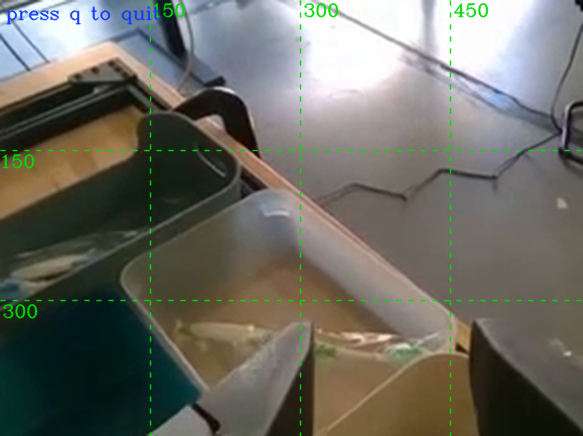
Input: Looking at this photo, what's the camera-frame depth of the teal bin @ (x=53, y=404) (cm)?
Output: 42.8
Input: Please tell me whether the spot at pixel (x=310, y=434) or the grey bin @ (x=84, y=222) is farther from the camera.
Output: grey bin @ (x=84, y=222)
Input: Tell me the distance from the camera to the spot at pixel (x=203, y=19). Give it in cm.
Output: 313.9
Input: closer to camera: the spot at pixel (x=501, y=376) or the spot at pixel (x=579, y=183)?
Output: spot at pixel (x=501, y=376)
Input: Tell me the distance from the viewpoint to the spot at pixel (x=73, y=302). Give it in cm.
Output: 40.9
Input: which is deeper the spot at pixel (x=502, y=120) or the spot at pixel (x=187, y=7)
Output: spot at pixel (x=187, y=7)
